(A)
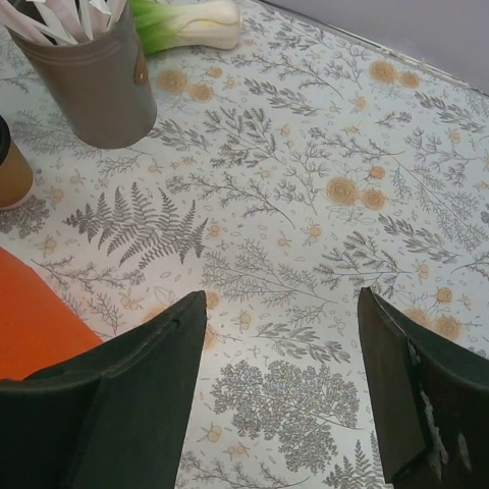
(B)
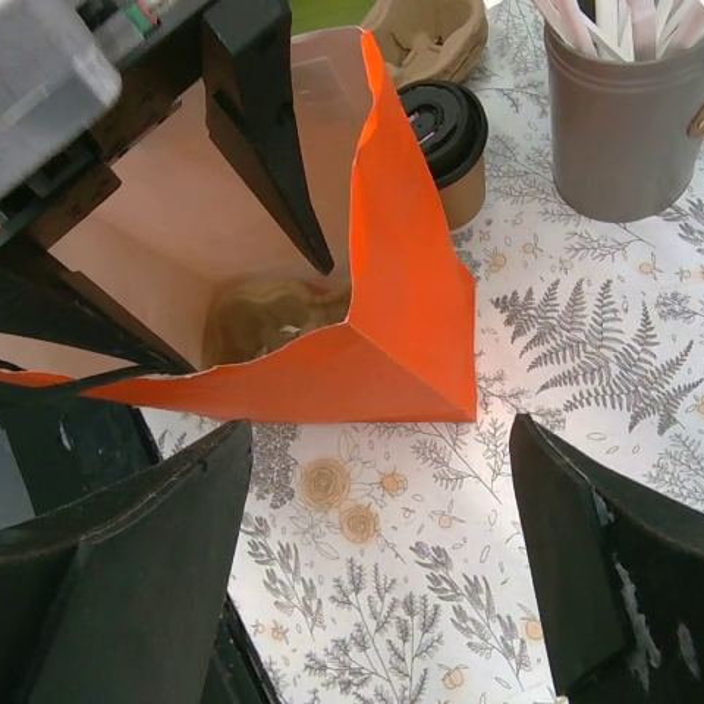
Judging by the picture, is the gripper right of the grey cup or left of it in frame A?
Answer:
right
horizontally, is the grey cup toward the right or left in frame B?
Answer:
right
